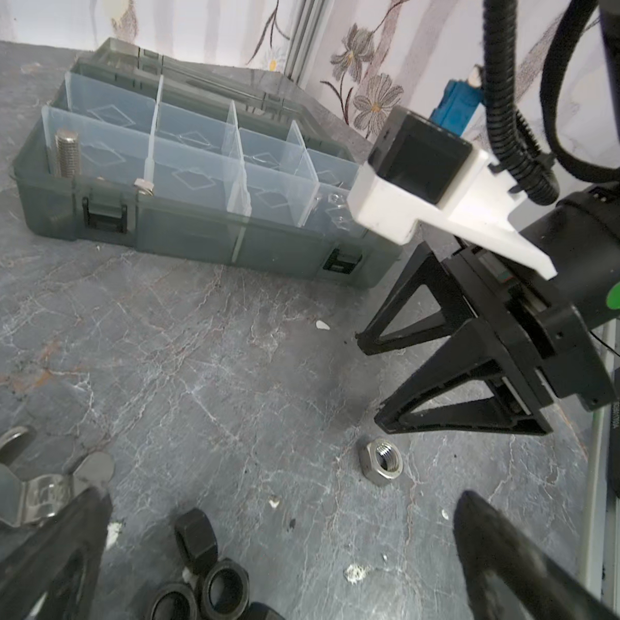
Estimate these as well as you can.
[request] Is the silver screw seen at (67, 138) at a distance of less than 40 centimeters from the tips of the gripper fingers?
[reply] yes
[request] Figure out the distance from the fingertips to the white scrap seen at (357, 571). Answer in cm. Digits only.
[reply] 12.0
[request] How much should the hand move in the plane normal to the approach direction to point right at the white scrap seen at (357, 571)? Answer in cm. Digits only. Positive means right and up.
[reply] [4.0, -10.6]
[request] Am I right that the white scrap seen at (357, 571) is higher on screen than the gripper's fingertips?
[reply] no
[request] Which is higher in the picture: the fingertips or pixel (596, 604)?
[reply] the fingertips
